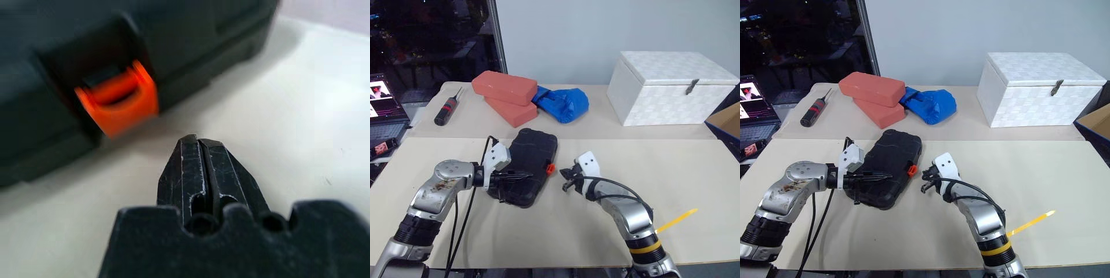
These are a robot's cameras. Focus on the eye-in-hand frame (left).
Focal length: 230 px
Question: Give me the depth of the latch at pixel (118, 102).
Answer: 9.1 centimeters

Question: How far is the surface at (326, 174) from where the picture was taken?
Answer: 9.8 centimeters

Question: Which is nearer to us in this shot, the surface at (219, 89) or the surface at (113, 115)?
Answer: The surface at (113, 115)

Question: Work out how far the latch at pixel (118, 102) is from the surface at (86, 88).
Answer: 1.3 centimeters

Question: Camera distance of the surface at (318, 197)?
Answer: 9.4 centimeters

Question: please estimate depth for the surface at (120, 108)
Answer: 8.7 centimeters

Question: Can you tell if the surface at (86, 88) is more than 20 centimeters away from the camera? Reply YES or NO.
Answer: NO

